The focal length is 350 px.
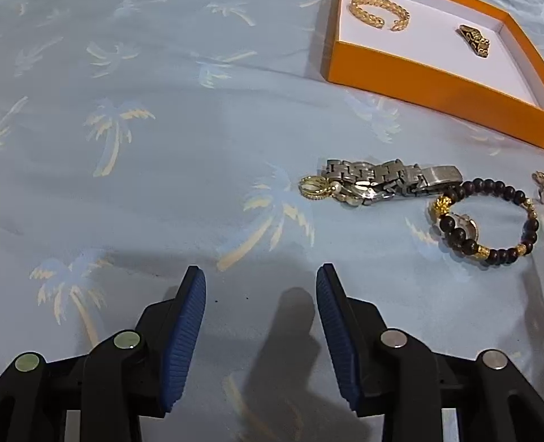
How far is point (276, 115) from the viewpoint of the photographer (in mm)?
187

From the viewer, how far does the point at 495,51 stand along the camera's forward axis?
274 millimetres

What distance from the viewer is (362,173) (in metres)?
0.164

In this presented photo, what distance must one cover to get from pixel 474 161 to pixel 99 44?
0.276 metres

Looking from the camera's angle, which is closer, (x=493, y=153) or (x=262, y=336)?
(x=262, y=336)

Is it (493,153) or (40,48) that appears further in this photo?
(40,48)

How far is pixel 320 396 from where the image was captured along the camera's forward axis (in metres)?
0.116

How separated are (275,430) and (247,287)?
57 millimetres

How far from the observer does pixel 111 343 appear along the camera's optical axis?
76 millimetres

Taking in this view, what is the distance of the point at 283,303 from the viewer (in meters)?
0.134

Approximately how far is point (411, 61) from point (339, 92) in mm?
51

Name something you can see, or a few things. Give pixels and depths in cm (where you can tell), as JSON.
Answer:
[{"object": "orange tray", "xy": [446, 91], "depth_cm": 19.2}, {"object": "silver watch band", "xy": [384, 178]}, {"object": "gold cuff bracelet", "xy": [378, 11]}, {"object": "dark bead bracelet", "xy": [486, 220]}]

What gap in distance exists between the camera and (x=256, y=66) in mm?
212

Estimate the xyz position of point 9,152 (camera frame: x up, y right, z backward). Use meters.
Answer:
(0.036, -0.153, -0.158)

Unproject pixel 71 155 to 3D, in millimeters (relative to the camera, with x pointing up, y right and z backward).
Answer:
(33, -107, -161)

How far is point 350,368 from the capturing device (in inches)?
3.06

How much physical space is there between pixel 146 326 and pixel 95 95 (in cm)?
16.3

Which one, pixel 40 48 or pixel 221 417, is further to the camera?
pixel 40 48
